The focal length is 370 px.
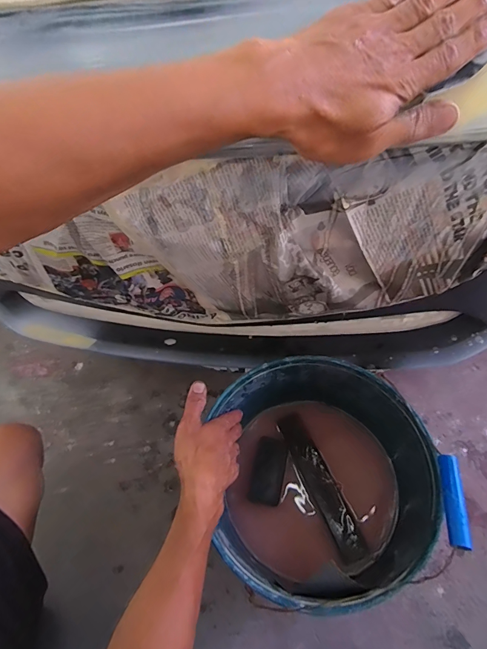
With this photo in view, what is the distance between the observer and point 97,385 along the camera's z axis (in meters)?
0.935

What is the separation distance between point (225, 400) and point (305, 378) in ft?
0.464

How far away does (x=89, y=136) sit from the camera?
0.198 m

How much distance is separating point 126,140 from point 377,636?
79.5cm

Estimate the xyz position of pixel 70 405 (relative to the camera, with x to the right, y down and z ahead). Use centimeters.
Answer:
(-43.3, 20.4, 92.1)

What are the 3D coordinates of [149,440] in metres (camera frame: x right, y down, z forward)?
(-0.215, 0.267, 0.846)

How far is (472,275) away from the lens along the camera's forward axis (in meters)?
0.436

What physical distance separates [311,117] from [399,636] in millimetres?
782

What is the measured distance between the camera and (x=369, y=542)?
0.530m

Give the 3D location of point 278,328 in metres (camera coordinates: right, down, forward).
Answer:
(0.065, 0.007, 0.691)

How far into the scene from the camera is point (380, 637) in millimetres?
611

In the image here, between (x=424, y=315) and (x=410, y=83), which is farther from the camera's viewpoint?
(x=424, y=315)

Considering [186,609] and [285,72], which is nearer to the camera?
[285,72]

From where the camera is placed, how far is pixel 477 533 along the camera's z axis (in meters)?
0.672

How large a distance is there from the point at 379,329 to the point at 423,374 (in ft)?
0.842

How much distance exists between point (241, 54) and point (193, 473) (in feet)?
1.303

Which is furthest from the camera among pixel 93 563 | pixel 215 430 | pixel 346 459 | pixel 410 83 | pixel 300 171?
pixel 93 563

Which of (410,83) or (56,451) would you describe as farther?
(56,451)

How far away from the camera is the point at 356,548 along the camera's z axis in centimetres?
53.4

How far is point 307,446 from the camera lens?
0.625 meters

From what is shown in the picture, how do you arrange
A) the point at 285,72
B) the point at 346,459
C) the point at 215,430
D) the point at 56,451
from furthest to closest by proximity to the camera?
the point at 56,451 → the point at 346,459 → the point at 215,430 → the point at 285,72

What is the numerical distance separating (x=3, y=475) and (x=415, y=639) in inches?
28.29

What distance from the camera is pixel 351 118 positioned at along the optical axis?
9.74 inches
